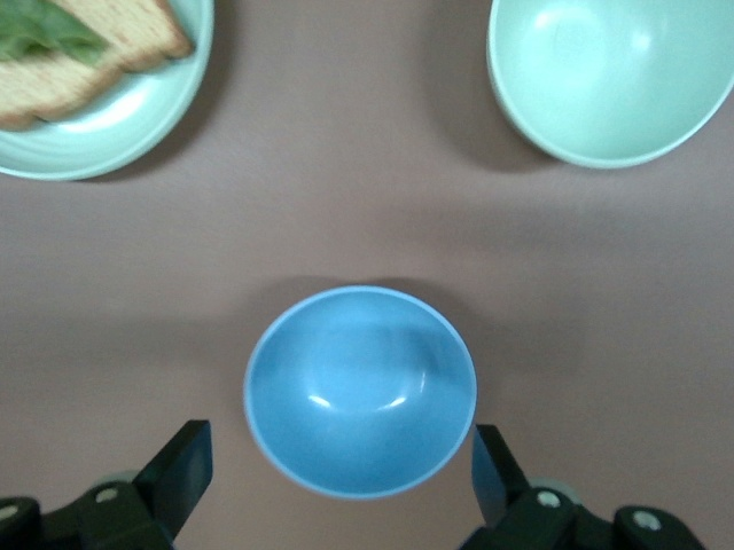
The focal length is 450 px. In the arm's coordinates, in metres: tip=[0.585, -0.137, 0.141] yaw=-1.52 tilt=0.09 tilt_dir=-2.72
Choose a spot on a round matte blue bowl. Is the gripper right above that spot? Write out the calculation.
Round matte blue bowl: at (360, 389)
Spot straight below the gripper: (348, 337)
Gap right in the image ≈ 0.007 m
Gap up in the image ≈ -0.038 m
Image right, in the arm's axes = (cos(yaw), sin(yaw)) = (cos(-1.52), sin(-1.52)) = (0.051, -0.999)
Image up, in the arm's axes = (-sin(yaw), cos(yaw)) = (0.999, 0.051)
Move = gap right × image right + gap up × image up = 0.007 × (0.051, -0.999) + (-0.038) × (0.999, 0.051) = (-0.038, -0.009) m
Goal = tip + move = (0.585, -0.137) + (-0.038, -0.009) = (0.547, -0.146) m
Distance to move = √((-0.038)² + (-0.009)²) = 0.039 m
Lined up (within 0.02 m)? 0.039 ≥ 0.02, so no
